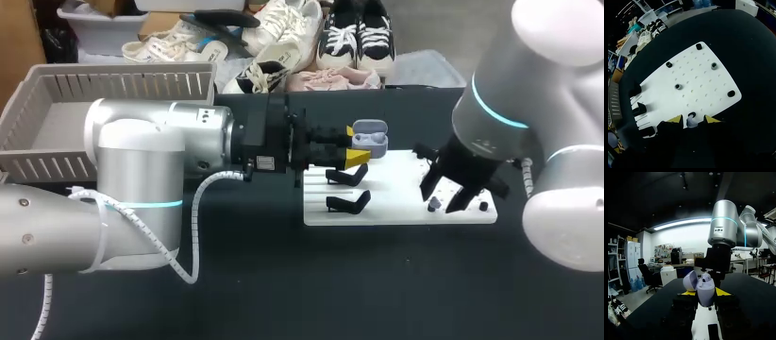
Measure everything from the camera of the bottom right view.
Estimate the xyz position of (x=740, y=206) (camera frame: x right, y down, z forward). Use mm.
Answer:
(1989, -2343, 2237)

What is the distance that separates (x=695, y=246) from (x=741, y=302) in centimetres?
302.8

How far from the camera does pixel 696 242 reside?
10.418ft

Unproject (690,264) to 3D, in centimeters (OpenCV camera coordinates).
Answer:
(-4.4, 29.1, 252.5)

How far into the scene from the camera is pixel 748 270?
2.69 metres

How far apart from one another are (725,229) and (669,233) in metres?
3.66

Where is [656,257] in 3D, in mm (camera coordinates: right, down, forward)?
(-1781, 55, 3419)

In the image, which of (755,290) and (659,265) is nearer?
(755,290)

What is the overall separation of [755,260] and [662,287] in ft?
12.73

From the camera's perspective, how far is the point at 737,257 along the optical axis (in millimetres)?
2203

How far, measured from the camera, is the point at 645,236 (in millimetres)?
3211

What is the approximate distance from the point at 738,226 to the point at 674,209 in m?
3.42

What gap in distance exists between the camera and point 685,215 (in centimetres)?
292.1

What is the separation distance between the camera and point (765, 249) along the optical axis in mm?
2371

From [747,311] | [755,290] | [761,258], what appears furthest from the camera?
[761,258]

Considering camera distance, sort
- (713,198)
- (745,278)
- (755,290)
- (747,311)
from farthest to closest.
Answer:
(713,198) > (745,278) > (755,290) > (747,311)

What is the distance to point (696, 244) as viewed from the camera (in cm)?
316.3

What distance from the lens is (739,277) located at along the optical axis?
47.6cm

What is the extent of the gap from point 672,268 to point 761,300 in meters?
2.33

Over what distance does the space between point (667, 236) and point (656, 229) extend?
67.2 cm

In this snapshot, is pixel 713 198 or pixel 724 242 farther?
pixel 713 198

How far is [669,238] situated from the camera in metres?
3.43

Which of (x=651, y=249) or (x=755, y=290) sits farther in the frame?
(x=651, y=249)
